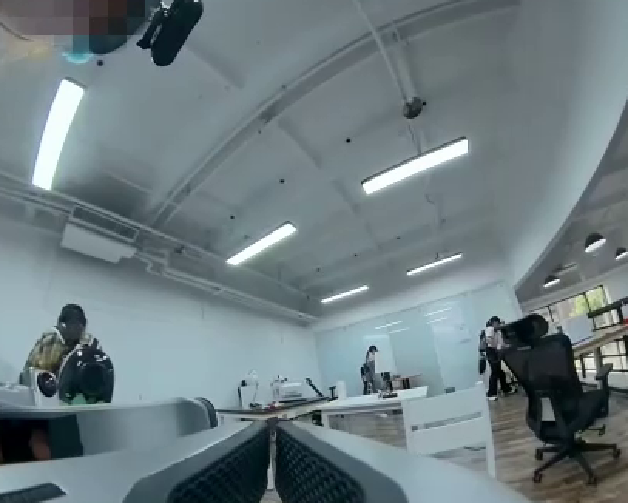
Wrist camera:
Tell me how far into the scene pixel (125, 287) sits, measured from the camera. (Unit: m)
about 2.851 m
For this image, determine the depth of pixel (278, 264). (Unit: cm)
about 548.7 cm
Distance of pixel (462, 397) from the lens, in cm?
about 75.7 cm
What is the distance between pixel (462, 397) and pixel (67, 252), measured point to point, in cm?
about 443.4 cm
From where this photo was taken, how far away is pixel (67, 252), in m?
about 2.262 m
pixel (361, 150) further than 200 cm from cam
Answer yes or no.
yes
